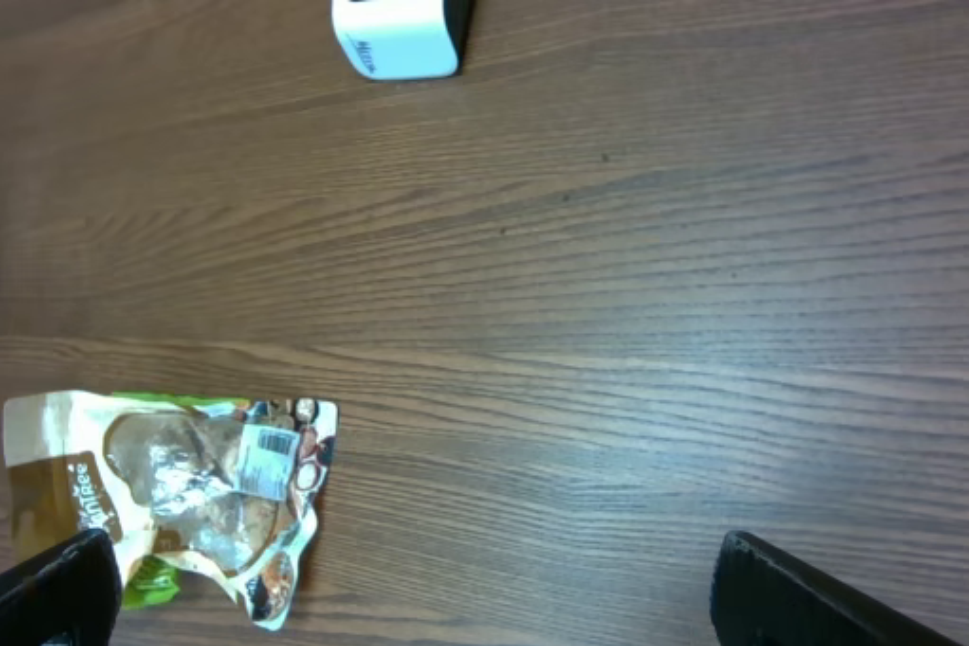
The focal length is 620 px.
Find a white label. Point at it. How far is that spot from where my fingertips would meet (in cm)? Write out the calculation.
Where the fingertips would meet: at (409, 563), depth ~ 9.5 cm
White label: at (268, 444), depth ~ 44.4 cm
Forward = object depth - fingertip depth = 44.4 - 9.5 = 34.9 cm
Right of the fingertips ~ -10.3 cm
Down from the fingertips ~ 4.2 cm
Distance = sqrt(forward**2 + right**2 + down**2) = sqrt(34.9**2 + (-10.3)**2 + 4.2**2) = 36.6 cm
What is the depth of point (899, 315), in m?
0.312
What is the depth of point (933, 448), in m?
0.294
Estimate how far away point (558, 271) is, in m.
0.393
